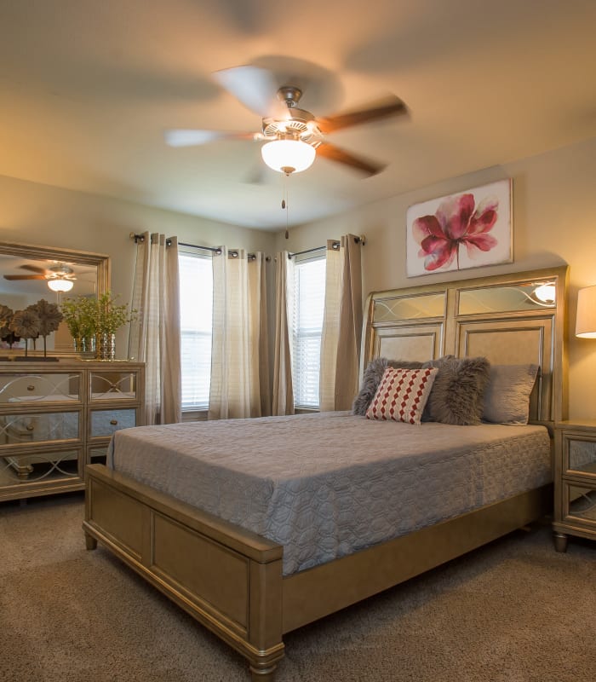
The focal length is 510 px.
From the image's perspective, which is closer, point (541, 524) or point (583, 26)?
point (583, 26)

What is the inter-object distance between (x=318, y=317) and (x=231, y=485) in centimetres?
354

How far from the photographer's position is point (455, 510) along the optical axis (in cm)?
241

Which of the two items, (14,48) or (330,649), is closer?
(330,649)

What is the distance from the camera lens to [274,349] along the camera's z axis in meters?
5.54

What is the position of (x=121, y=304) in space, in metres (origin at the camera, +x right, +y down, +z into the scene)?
(-1.59, -0.33, 4.63)

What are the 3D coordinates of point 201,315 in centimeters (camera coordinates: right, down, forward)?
(-98, -25, 521)

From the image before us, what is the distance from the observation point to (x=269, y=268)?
580cm

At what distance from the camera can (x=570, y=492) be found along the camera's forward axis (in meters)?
2.93

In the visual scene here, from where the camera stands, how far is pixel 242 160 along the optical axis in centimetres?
374

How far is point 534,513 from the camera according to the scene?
3.00 metres

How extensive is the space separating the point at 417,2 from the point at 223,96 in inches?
45.8

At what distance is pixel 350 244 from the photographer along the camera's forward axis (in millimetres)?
4809

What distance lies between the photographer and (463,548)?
2447 millimetres

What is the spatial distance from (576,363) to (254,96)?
264 centimetres

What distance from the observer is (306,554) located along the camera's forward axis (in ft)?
5.78

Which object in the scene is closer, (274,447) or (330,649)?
(330,649)

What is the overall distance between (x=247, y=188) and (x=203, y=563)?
3.23 m

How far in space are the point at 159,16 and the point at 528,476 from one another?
118 inches

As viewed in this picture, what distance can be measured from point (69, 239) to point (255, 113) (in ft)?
7.24

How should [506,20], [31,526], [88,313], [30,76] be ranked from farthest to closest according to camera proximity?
[88,313]
[31,526]
[30,76]
[506,20]

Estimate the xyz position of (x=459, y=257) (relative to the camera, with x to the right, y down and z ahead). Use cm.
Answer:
(128, -66, 410)

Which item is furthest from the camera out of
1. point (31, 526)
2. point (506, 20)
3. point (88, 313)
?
point (88, 313)
